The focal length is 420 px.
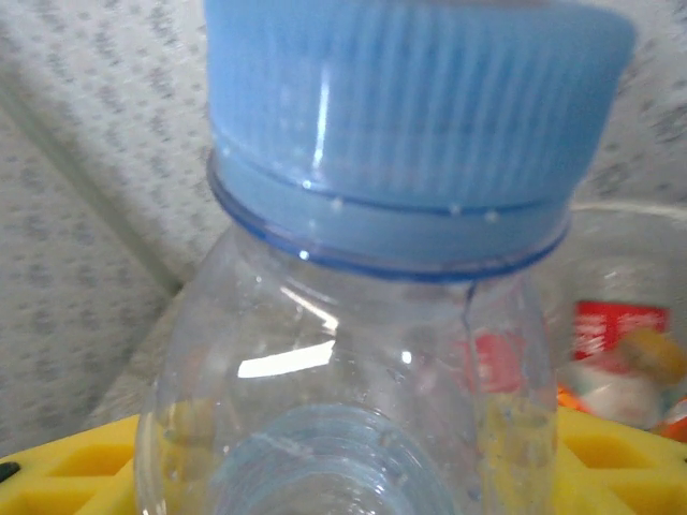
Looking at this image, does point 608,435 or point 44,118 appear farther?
point 44,118

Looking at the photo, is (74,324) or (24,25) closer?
(24,25)

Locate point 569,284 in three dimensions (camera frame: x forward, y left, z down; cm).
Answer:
(36.3, -19.6, 2.3)

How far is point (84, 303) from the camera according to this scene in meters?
0.83

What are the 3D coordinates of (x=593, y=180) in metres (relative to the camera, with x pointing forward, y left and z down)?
(0.530, -0.316, -0.098)

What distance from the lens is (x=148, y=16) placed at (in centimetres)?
55.0

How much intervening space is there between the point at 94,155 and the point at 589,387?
2.801ft

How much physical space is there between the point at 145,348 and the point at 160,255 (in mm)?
216

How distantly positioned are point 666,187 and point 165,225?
2.787 ft

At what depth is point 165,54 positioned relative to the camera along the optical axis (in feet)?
1.91

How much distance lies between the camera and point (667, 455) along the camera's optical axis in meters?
0.06

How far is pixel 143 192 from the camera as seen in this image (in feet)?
2.68

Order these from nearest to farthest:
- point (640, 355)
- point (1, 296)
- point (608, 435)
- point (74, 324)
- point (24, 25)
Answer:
1. point (608, 435)
2. point (640, 355)
3. point (24, 25)
4. point (1, 296)
5. point (74, 324)

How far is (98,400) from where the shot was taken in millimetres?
815

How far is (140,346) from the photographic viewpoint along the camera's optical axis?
2.872 feet

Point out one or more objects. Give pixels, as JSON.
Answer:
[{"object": "blue cap", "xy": [413, 102]}]

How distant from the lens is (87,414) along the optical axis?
2.591 ft

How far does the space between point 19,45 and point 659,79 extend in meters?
0.87
